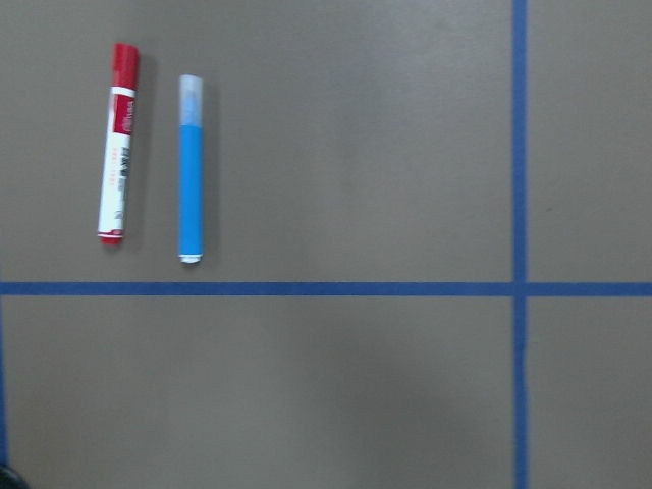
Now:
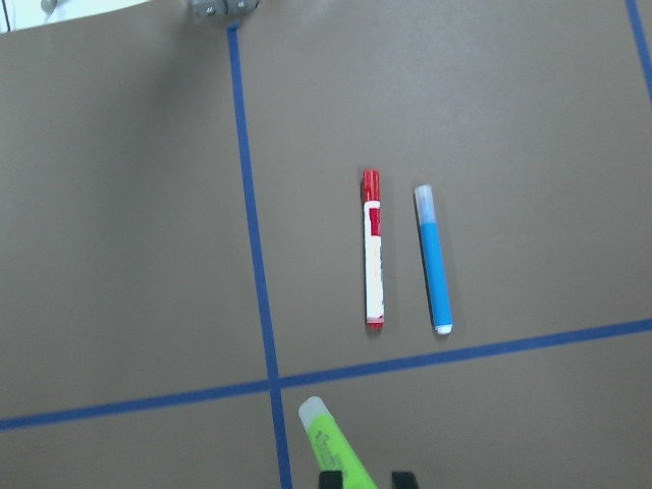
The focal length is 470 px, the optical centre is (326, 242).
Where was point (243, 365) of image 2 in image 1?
out of view
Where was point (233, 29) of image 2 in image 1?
out of view
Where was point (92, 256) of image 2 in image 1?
out of view
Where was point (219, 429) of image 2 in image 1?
out of view
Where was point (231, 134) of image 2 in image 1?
out of view
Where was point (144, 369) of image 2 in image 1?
out of view
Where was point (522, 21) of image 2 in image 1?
out of view
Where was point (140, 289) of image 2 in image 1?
out of view
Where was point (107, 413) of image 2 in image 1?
out of view
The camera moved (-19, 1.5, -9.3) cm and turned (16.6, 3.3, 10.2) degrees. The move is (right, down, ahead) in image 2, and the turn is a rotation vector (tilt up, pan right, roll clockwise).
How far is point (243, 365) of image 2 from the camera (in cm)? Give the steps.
In image 1: out of view, so can't triangulate
Estimated depth ≈ 42.5 cm
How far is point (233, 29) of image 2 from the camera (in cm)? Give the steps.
In image 1: out of view, so can't triangulate
Estimated depth ≈ 50.6 cm
